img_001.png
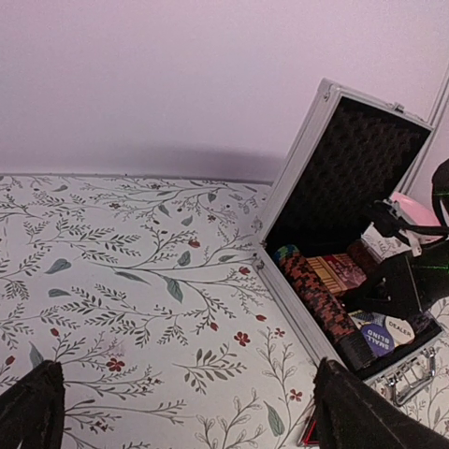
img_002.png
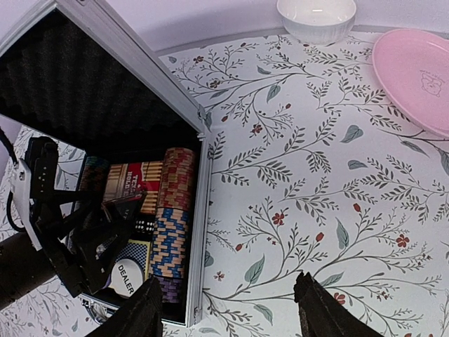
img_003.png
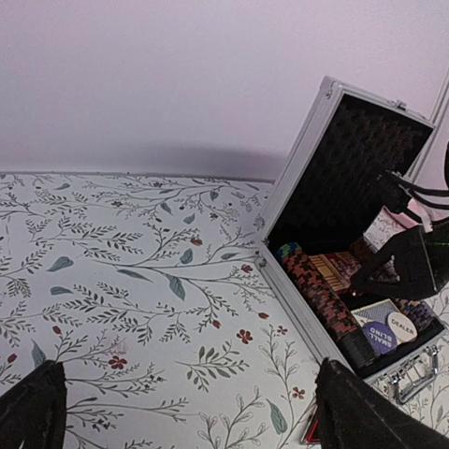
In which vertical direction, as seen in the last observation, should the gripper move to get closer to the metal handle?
down
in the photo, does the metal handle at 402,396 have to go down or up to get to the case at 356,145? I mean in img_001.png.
up
